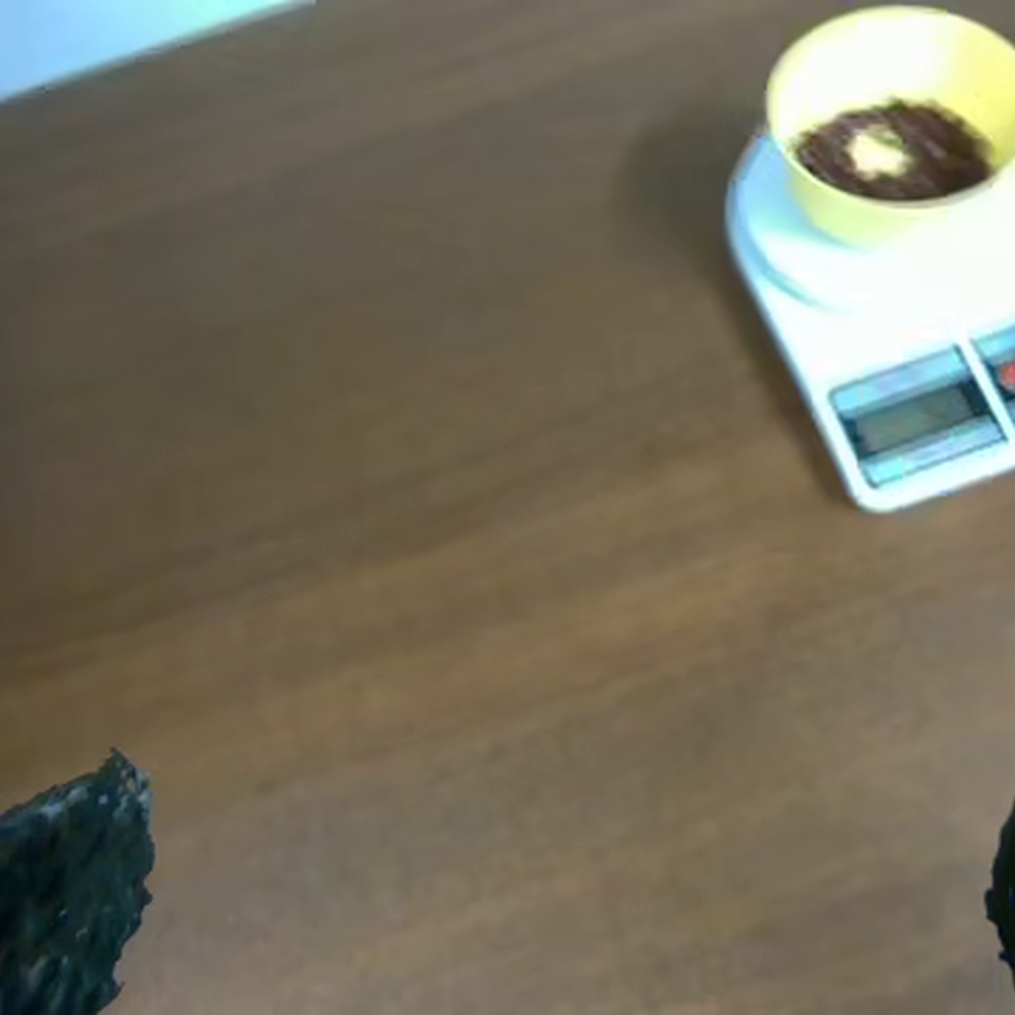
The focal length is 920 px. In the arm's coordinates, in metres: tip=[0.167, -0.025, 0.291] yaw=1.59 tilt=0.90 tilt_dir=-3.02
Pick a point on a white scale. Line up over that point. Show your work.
White scale: pixel (965, 351)
Spot straight below the gripper: (681, 906)
Gap right in the image ≈ 0.142 m
Gap up in the image ≈ 0.239 m
Image right, in the arm's axes = (cos(yaw), sin(yaw)) = (cos(1.59), sin(1.59)) = (-0.019, 1.000)
Image up, in the arm's axes = (-sin(yaw), cos(yaw)) = (-1.000, -0.019)
Move = gap right × image right + gap up × image up = 0.142 × (-0.019, 1.000) + 0.239 × (-1.000, -0.019) = (-0.242, 0.137) m
Goal = tip + move = (0.167, -0.025) + (-0.242, 0.137) = (-0.075, 0.112) m
Length of the move = √((-0.242)² + 0.137²) = 0.278 m
Lined up to begin with (within 0.02 m)? 0.278 ≥ 0.02, so no
